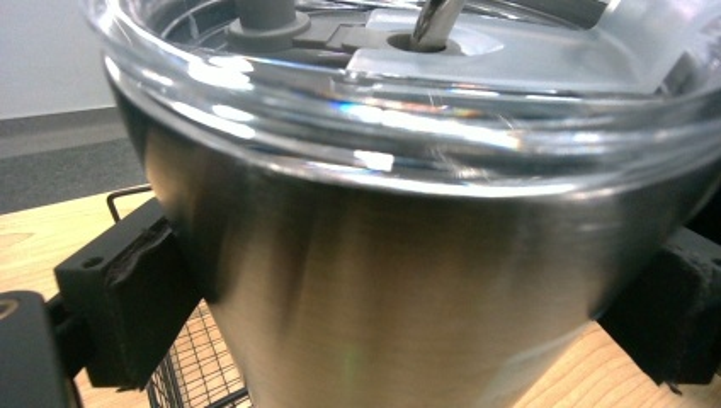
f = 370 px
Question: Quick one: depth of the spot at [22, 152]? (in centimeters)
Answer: 128.2 cm

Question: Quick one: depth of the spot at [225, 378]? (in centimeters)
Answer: 27.5 cm

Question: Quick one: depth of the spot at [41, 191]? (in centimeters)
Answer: 116.2 cm

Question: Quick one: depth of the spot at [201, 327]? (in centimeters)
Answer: 30.2 cm

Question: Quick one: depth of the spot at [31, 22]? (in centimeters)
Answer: 116.9 cm

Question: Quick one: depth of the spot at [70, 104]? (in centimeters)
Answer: 137.8 cm

